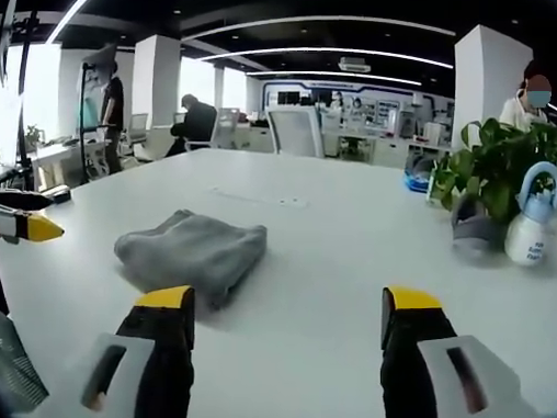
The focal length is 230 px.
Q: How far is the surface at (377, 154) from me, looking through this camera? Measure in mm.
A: 2462
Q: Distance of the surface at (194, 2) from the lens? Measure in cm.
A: 240.3
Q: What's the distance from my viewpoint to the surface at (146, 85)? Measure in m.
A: 3.477
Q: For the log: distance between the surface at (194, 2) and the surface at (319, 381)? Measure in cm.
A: 429.4
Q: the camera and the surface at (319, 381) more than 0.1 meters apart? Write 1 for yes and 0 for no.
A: 1
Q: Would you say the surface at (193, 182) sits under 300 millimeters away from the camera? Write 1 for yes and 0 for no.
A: 0
